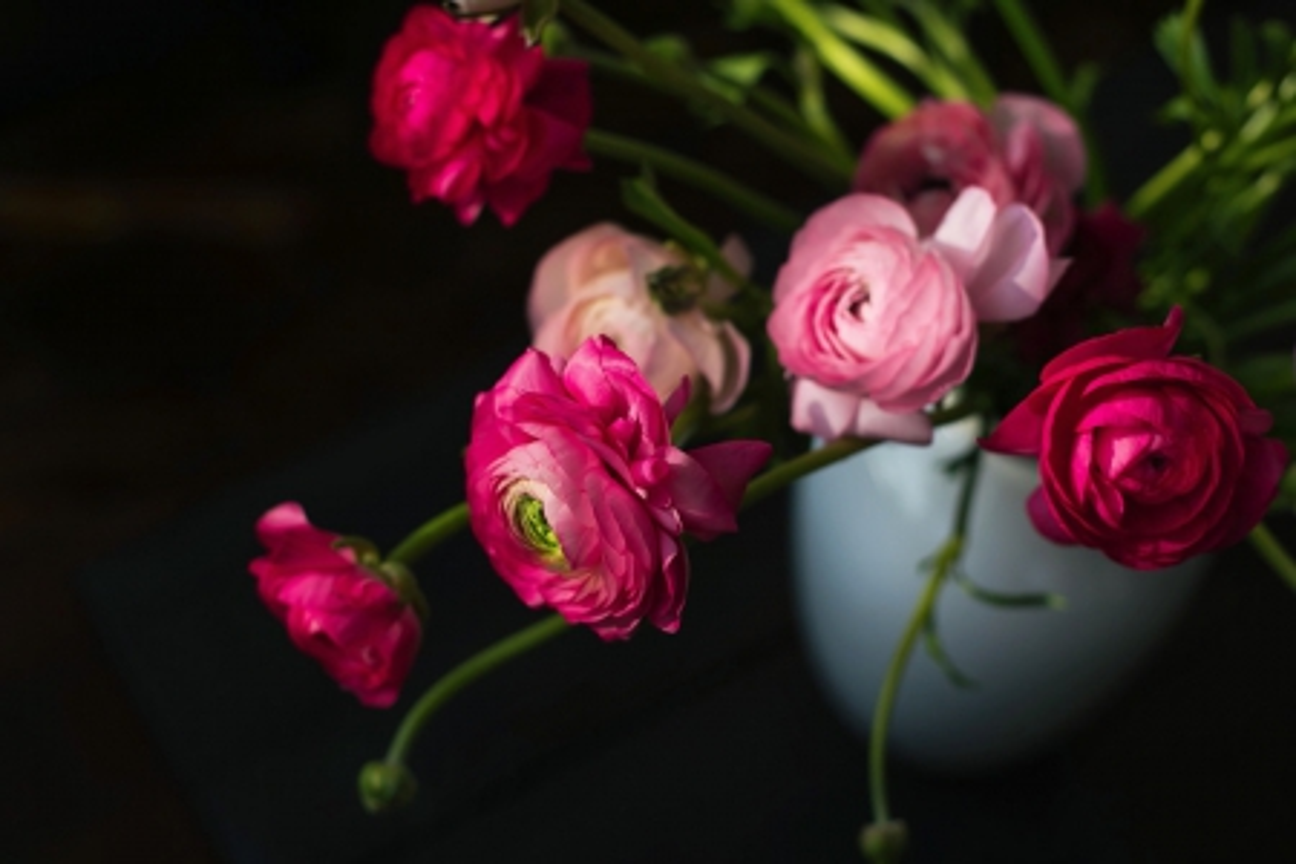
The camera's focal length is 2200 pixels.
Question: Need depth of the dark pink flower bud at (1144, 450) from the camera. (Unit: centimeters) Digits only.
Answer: 53.2

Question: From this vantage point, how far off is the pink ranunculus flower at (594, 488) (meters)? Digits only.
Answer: 0.525

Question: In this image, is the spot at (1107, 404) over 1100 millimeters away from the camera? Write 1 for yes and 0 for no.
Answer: 0

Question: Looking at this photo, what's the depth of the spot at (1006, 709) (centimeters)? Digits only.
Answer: 78.7

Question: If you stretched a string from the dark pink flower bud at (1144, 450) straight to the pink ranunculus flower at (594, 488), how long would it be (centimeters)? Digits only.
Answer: 13.3

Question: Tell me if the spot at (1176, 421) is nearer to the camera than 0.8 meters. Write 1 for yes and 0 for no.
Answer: 1

